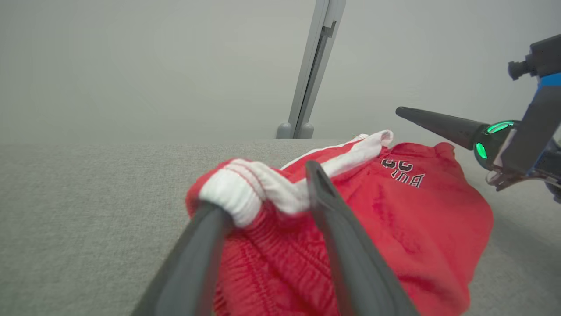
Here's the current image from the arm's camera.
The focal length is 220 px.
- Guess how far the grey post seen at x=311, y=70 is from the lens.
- 0.520 meters
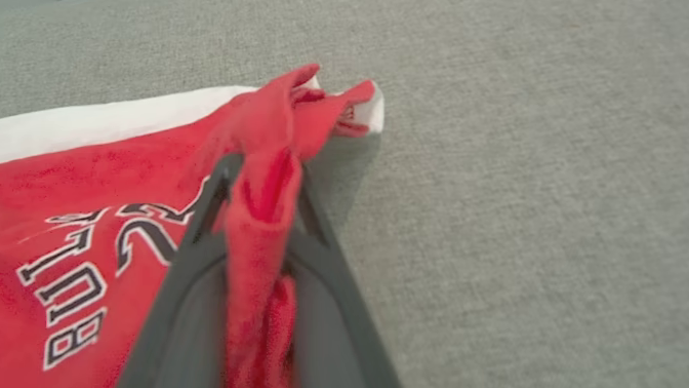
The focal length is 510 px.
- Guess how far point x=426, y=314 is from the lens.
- 0.145 meters
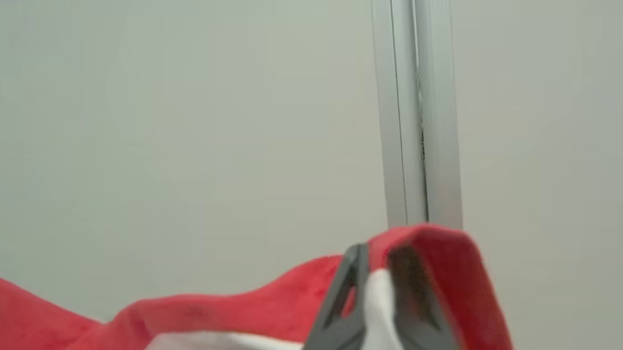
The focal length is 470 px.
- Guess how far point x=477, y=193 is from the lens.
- 0.393 meters
